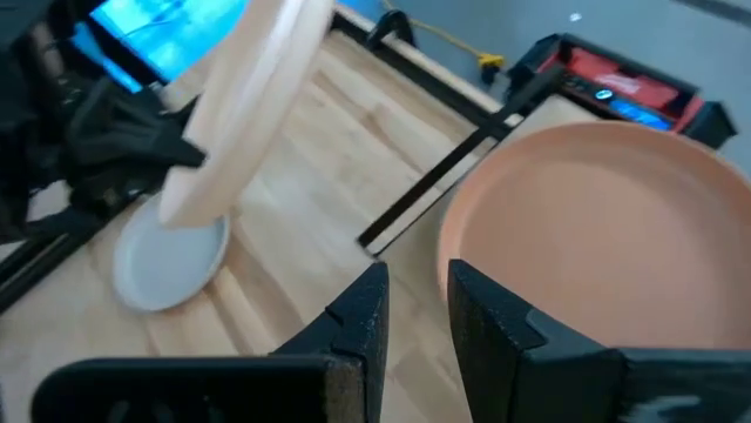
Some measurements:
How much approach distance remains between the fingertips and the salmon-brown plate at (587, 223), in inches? 5.9 inches.
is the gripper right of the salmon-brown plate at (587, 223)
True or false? False.
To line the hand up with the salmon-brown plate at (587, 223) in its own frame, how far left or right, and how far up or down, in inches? Right: 5.2 inches, down: 1.7 inches.
